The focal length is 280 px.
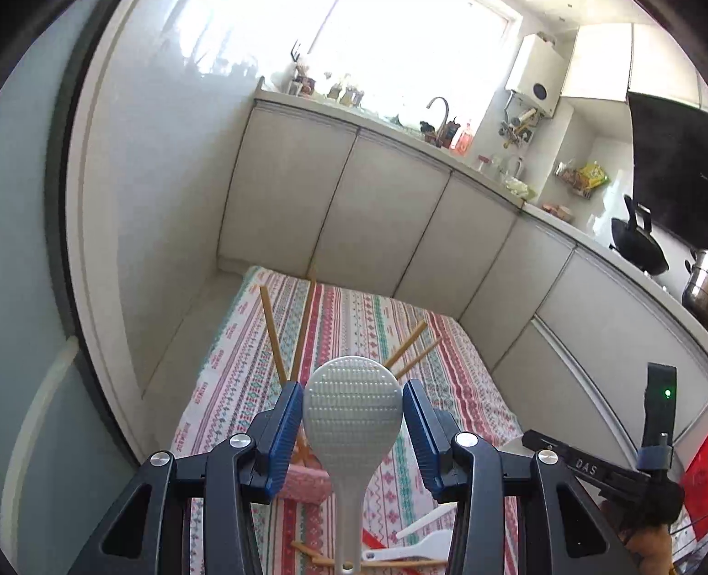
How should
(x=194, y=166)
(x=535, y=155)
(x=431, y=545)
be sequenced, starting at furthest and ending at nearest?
(x=535, y=155), (x=194, y=166), (x=431, y=545)

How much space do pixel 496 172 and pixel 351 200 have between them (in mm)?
1008

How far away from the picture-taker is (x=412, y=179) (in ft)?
3.430

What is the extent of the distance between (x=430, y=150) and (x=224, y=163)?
0.753 metres

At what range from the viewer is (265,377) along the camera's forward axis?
391 mm

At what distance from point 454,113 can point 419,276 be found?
113.7 cm

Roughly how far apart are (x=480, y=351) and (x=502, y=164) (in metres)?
1.131

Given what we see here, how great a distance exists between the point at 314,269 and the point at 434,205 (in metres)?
0.574

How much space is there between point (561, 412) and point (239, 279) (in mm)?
1366

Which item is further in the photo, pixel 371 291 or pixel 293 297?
pixel 371 291

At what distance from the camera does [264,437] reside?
7.5 cm

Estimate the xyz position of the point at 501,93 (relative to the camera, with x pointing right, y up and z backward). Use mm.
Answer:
(918, 1257, -1287)

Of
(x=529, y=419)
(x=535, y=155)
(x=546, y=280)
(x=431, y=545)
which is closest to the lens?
(x=431, y=545)

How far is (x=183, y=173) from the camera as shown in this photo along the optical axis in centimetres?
55.0

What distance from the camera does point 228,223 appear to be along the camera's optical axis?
105.7cm

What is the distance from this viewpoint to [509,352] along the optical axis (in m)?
1.018

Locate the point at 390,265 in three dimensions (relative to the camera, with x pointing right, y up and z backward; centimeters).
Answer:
(15.7, 9.7, -122.5)

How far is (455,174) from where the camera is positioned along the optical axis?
104.2cm

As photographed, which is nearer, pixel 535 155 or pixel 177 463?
pixel 177 463

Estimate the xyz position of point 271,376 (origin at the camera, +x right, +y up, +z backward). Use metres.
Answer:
(-0.126, -0.133, -0.399)

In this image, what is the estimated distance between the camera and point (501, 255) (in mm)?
1216

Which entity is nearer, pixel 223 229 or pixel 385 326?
pixel 385 326

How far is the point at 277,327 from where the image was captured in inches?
19.79
